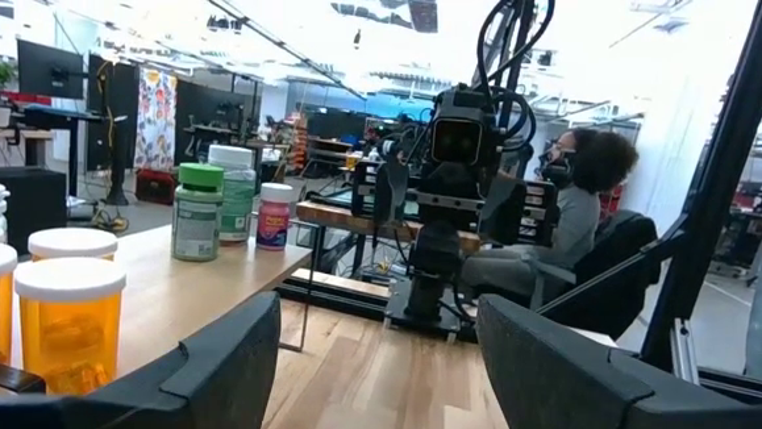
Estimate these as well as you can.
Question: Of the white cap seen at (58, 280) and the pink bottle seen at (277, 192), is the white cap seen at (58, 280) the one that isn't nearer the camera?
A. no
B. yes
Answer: A

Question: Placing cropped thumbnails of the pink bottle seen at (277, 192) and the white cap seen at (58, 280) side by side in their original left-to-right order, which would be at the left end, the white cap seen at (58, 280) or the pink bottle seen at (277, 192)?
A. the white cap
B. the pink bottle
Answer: A

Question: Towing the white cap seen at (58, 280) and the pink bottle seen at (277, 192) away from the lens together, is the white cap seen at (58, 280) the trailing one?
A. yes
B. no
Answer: A

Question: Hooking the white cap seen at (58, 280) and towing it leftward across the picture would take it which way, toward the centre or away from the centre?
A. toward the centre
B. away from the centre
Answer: B

